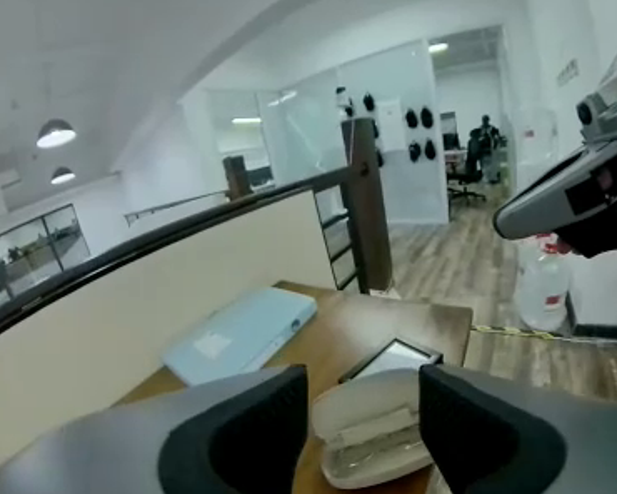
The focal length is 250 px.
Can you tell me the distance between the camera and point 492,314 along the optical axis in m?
1.34

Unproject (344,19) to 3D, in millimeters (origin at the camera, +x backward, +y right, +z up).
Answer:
(-2589, 321, 2987)

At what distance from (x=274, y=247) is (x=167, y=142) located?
11.244 feet

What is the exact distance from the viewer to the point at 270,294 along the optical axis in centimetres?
70.7

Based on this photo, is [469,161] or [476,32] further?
[469,161]

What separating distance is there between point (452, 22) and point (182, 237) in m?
3.39

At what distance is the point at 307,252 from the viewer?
3.204ft

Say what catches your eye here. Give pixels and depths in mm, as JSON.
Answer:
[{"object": "case", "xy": [369, 429], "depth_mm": 308}]

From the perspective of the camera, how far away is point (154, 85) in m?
2.55

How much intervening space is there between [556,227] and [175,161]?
4.00 m

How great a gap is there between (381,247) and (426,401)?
1638 millimetres

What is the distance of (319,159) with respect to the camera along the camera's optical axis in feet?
12.77

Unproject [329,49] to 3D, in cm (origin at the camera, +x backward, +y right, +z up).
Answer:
(-295.8, 17.3, 274.9)

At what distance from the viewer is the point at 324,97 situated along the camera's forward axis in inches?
134.88

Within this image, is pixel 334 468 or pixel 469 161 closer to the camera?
pixel 334 468

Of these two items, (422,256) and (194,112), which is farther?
(194,112)

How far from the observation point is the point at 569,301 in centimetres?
101.9

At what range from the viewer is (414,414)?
0.990 feet
